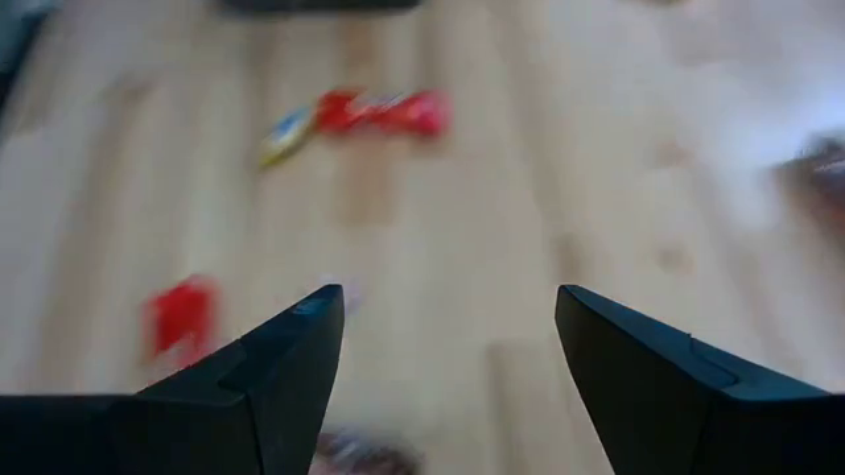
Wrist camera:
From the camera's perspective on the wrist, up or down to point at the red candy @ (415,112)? up
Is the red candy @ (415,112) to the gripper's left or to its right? left
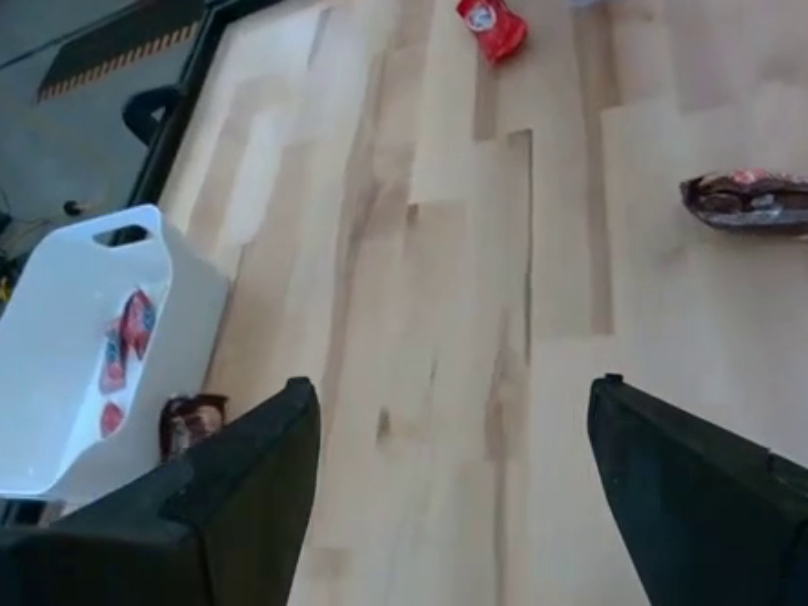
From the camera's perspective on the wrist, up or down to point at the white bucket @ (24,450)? down
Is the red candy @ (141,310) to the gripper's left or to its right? left
